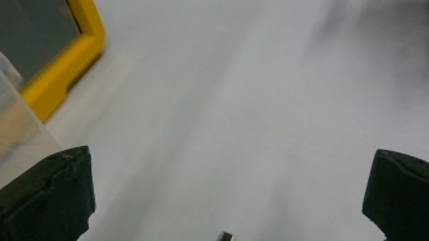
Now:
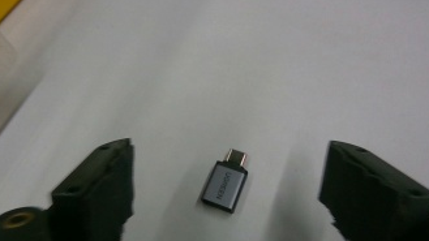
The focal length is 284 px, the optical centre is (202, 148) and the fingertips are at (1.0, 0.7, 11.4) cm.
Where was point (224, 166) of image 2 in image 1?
out of view
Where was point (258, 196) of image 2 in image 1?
out of view
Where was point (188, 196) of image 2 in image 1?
out of view
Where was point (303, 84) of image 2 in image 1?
[279, 178]
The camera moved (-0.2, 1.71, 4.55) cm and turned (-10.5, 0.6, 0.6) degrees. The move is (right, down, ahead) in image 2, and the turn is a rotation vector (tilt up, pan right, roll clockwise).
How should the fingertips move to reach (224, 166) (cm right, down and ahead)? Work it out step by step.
Same point in image 1: out of view, so can't triangulate
Estimated depth ≈ 12.1 cm
Right of the camera = (x - centre x) × depth / focal length = (224 - 202) × 12.1 / 284 = 0.9 cm
Down from the camera = (y - centre y) × depth / focal length = (166 - 148) × 12.1 / 284 = 0.8 cm
From the fingertips = (right, down, depth) - fingertips = (0.9, 0.8, 12.1) - (1.0, 0.7, 11.4) = (-0.1, 0.1, 0.7) cm
If I closed now, would that point be between the fingertips? maybe
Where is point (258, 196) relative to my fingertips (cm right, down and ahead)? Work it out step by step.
Same point in image 1: out of view, so can't triangulate
Estimated depth ≈ 12.1 cm
Right of the camera = (x - centre x) × depth / focal length = (258 - 202) × 12.1 / 284 = 2.4 cm
Down from the camera = (y - centre y) × depth / focal length = (196 - 148) × 12.1 / 284 = 2.0 cm
From the fingertips = (right, down, depth) - fingertips = (2.4, 2.0, 12.1) - (1.0, 0.7, 11.4) = (1.4, 1.3, 0.7) cm
If I closed now, would that point be between the fingertips? maybe
